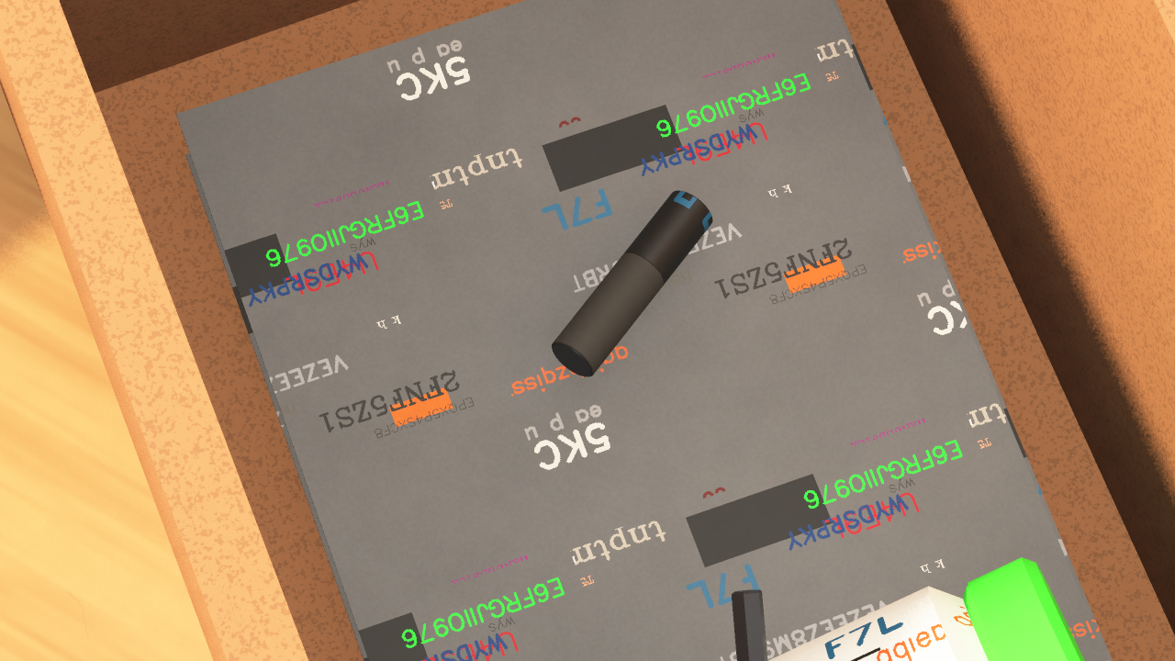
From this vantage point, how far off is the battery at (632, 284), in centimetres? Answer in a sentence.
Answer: From the viewpoint of this photo, the battery at (632, 284) is 77.1 cm away.
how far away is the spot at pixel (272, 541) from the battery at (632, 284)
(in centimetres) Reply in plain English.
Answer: Straight-line distance, the battery at (632, 284) to the spot at pixel (272, 541): 9.4 cm.
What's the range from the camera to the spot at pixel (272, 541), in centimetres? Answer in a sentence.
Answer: Looking through the camera, the spot at pixel (272, 541) is about 79.1 cm away.
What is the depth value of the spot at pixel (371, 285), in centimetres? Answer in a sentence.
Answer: The spot at pixel (371, 285) appears at a camera distance of 78.5 cm.
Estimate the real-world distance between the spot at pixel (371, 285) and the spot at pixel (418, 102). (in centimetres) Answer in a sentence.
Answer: The distance of the spot at pixel (371, 285) from the spot at pixel (418, 102) is about 4.2 cm.
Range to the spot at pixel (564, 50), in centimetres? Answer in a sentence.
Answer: From the lens, the spot at pixel (564, 50) is about 80.3 cm away.
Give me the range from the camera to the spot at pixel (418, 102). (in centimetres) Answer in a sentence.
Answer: The image puts the spot at pixel (418, 102) at a depth of 79.8 cm.
